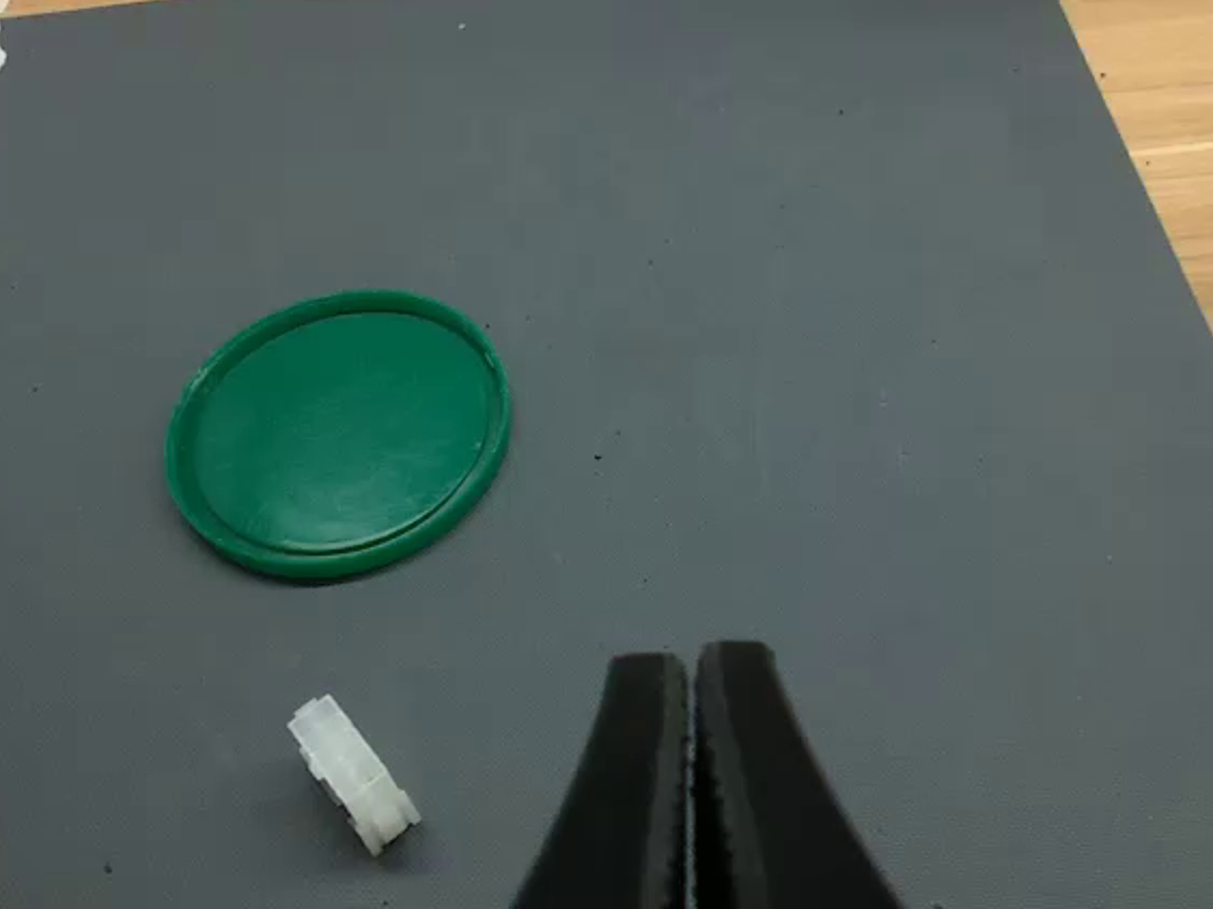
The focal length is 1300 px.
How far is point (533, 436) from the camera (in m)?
0.327
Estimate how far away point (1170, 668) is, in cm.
27.1
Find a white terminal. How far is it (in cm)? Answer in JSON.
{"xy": [352, 772], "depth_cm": 25.7}
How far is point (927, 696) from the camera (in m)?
0.272
